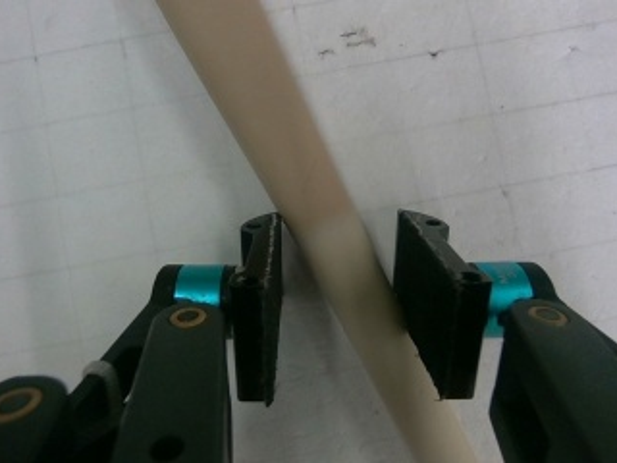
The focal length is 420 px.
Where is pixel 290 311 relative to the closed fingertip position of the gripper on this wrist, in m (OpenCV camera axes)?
(-0.010, 0.012, -0.004)

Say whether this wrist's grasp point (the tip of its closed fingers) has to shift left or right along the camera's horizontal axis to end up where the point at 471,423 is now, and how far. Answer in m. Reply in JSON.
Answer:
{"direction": "right", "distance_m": 0.033}

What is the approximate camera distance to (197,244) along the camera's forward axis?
0.108 meters

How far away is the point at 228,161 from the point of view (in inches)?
4.32

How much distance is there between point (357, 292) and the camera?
0.306 ft

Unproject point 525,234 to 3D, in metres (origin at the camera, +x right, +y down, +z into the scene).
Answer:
(0.056, 0.001, 0.109)

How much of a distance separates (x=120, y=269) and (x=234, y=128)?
0.155 feet

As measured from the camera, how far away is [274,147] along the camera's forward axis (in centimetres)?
10.0

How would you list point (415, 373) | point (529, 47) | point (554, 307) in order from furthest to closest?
1. point (529, 47)
2. point (415, 373)
3. point (554, 307)

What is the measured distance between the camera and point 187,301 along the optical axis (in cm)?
6.7

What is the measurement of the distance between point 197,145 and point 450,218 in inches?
2.70

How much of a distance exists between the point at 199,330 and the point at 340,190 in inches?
2.07

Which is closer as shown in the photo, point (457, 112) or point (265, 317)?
point (265, 317)

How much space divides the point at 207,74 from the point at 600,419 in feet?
0.347

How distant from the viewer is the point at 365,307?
3.65 inches

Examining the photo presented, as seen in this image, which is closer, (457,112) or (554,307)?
(554,307)

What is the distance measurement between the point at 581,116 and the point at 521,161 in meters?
0.020

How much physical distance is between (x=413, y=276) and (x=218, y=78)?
0.070m

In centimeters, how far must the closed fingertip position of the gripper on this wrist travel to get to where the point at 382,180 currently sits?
2.6

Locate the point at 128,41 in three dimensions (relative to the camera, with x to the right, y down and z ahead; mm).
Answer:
(-49, -51, 111)

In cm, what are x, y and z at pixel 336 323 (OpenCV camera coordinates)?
(0.7, 2.4, 10.9)

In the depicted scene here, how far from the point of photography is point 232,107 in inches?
4.26

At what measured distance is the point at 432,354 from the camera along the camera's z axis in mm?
77

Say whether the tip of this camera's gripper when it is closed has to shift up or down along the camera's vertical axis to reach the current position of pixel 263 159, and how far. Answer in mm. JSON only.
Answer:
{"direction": "up", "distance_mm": 26}

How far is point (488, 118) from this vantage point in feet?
0.363

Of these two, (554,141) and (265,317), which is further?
(554,141)

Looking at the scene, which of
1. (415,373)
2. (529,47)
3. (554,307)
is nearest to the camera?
(554,307)
